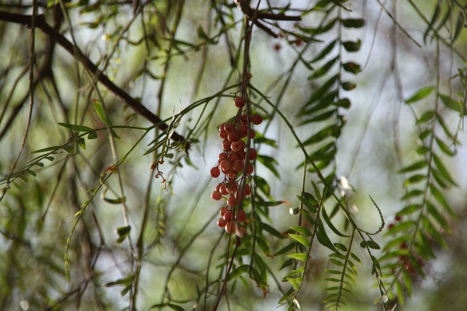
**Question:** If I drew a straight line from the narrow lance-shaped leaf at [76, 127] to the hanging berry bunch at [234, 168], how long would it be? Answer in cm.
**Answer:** 10

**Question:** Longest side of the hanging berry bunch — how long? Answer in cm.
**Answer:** 8

